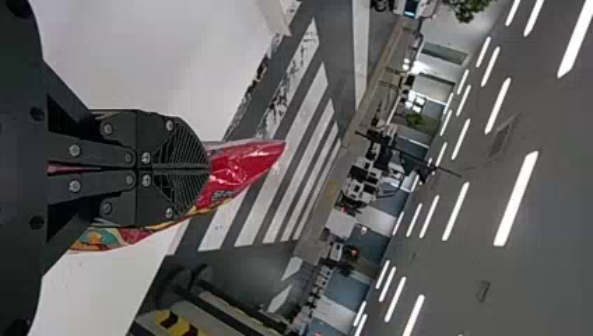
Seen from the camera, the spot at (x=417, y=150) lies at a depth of 1392 centimeters.
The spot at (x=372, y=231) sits 1415 centimeters from the camera.
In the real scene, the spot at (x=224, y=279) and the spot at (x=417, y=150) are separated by 1242 centimeters, point to point.
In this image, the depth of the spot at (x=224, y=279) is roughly 331 centimeters.
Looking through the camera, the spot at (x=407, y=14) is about 423 centimeters away.
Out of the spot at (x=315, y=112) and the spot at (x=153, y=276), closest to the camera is the spot at (x=153, y=276).
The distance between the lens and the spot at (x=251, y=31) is 64 centimeters.
